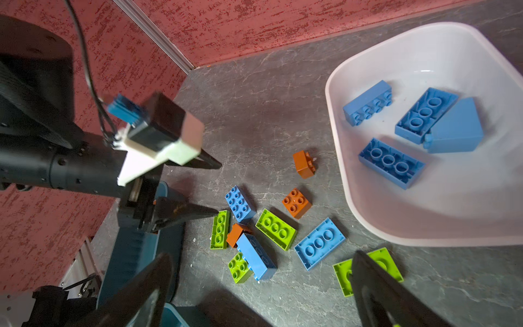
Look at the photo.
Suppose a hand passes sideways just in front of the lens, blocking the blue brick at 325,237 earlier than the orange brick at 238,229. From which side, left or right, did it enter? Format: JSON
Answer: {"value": "right"}
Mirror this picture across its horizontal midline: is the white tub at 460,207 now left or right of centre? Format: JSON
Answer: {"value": "right"}
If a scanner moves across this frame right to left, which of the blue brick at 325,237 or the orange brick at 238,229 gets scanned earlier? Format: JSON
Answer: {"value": "the blue brick"}
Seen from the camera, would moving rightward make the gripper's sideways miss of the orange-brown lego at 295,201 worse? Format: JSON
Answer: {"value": "no"}
